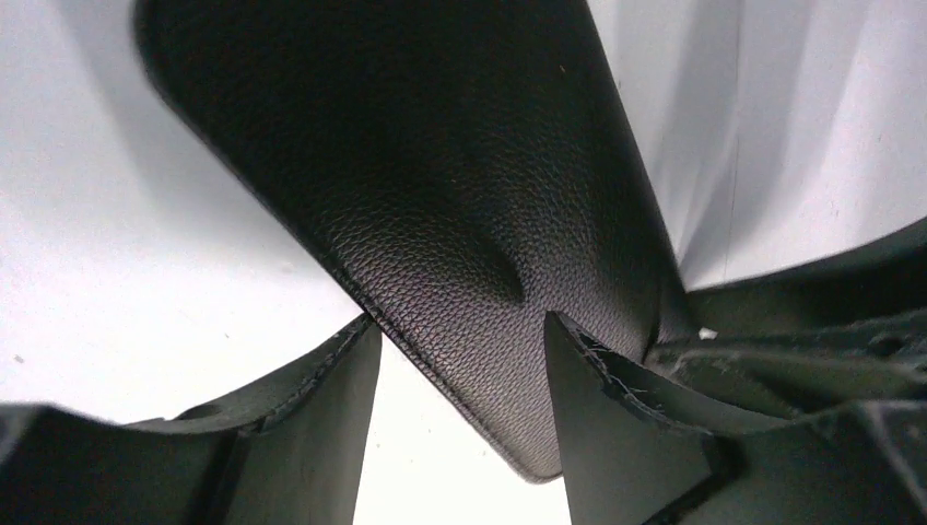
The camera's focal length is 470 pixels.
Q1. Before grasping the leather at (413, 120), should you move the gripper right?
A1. No.

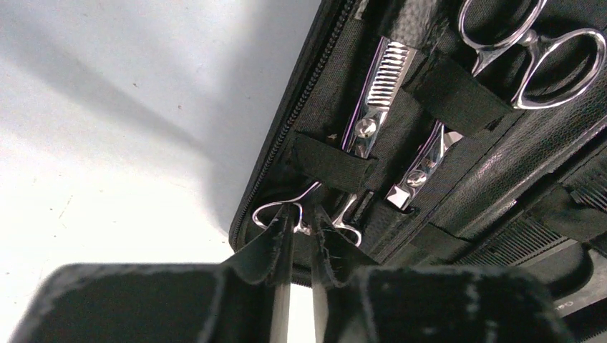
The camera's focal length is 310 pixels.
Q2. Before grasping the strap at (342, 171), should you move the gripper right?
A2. Yes.

